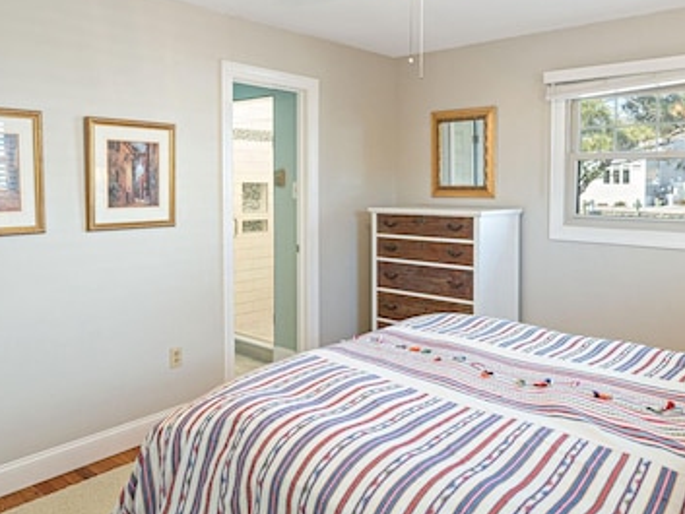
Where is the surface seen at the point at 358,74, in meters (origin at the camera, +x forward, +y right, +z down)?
(4.05, 0.12, -1.35)

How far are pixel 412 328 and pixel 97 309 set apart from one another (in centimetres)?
163

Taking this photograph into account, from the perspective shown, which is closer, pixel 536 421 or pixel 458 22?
pixel 536 421

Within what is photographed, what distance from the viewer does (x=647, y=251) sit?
3117 mm

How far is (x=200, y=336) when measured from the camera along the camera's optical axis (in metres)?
3.43

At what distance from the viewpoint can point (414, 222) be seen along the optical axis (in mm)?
3657

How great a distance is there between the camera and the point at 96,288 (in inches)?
118

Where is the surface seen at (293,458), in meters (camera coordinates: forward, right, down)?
(1.36, -0.10, 0.45)

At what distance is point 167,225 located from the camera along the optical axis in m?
3.20

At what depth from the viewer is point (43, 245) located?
2.79 m

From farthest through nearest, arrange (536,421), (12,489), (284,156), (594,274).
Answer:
(284,156) > (594,274) > (12,489) > (536,421)

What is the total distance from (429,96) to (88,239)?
2.50 meters

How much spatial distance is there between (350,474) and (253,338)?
12.1 ft

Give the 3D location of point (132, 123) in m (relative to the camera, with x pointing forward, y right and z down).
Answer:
(2.98, -1.05, -0.70)

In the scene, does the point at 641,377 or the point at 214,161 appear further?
the point at 214,161

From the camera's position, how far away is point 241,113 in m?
4.79

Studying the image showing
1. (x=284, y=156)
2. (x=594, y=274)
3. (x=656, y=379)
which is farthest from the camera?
(x=284, y=156)

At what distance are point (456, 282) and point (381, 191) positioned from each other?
3.87ft

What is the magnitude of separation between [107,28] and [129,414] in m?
1.98

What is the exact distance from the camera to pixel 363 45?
12.9ft

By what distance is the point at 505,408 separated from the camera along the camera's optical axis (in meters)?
1.54

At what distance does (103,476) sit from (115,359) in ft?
1.76

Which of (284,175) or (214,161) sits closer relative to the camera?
(214,161)
